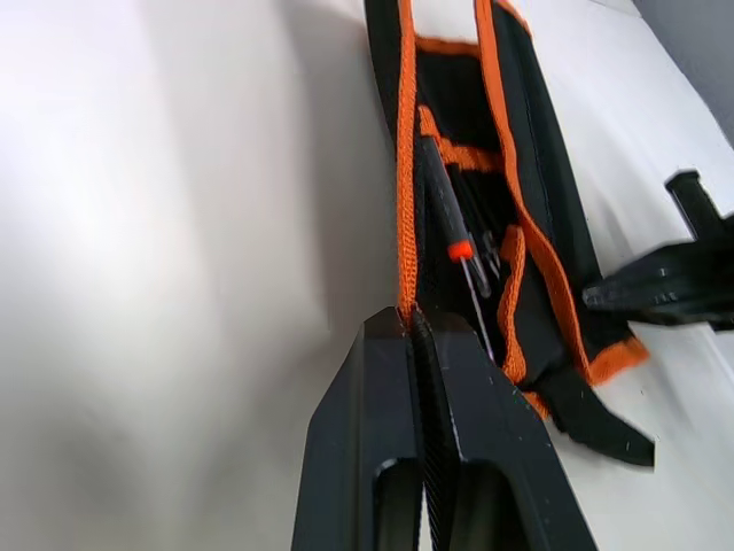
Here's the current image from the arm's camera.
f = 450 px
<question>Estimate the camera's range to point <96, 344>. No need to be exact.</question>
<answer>Approximately 9 centimeters.</answer>
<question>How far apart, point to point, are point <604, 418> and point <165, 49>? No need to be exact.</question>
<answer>Estimated: 18 centimeters.</answer>
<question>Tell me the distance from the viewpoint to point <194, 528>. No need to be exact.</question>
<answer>Close to 8 centimeters.</answer>
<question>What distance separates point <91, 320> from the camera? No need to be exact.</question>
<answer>Point <91, 320> sits about 9 centimeters away.</answer>
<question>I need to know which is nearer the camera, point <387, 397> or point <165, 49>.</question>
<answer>point <387, 397></answer>
